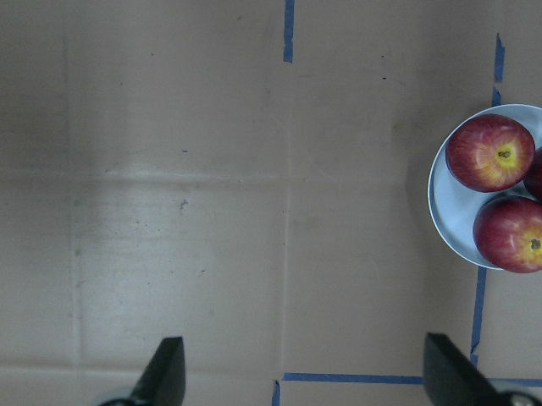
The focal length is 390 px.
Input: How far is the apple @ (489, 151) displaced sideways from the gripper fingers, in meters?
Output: right by 0.197
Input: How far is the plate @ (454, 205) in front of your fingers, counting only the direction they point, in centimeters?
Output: 29.0
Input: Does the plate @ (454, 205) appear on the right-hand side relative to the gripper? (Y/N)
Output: Y
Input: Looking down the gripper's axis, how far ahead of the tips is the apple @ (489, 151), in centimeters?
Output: 22.6
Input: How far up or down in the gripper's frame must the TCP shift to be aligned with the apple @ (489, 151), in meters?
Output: up by 0.087
